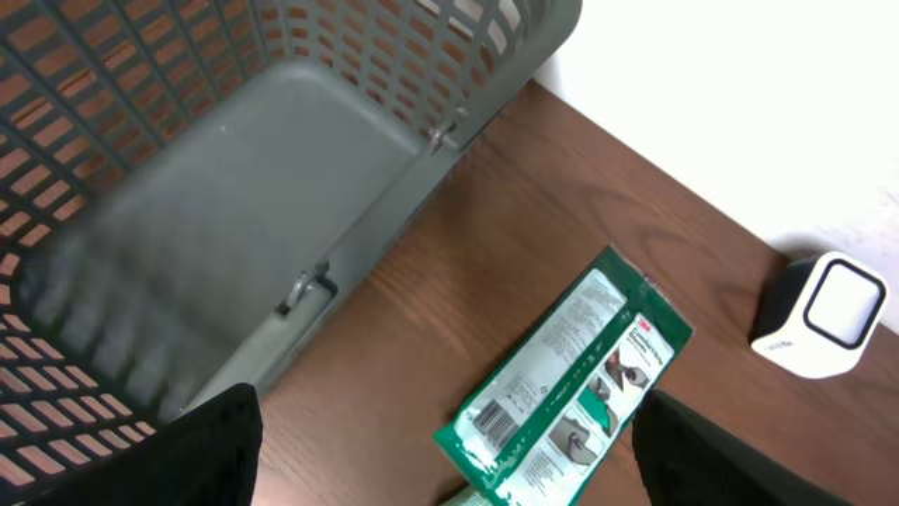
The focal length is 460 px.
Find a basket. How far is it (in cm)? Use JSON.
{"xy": [285, 114], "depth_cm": 50.3}
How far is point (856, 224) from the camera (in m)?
0.501
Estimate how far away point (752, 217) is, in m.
0.573
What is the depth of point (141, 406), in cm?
38.3
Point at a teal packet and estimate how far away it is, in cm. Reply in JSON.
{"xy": [531, 433], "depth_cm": 42.7}
